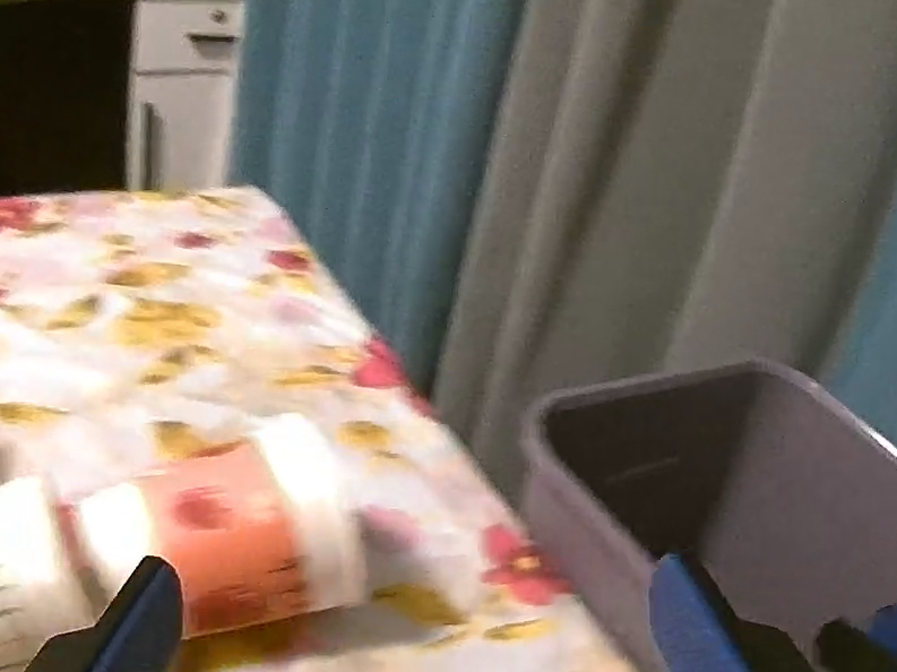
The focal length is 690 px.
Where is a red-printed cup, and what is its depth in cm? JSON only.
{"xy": [258, 534], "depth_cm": 19.8}
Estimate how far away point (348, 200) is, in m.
0.815
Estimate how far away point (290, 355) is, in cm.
37.8
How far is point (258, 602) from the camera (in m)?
0.202
